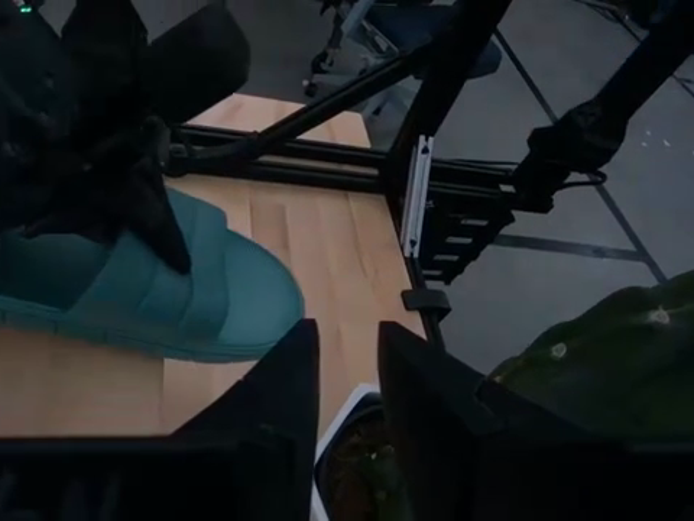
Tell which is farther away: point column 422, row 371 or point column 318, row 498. point column 318, row 498
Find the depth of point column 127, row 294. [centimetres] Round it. 23
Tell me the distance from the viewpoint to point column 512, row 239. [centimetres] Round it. 213
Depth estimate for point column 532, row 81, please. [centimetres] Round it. 289
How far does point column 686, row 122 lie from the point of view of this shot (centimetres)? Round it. 343
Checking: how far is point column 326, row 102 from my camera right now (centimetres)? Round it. 56
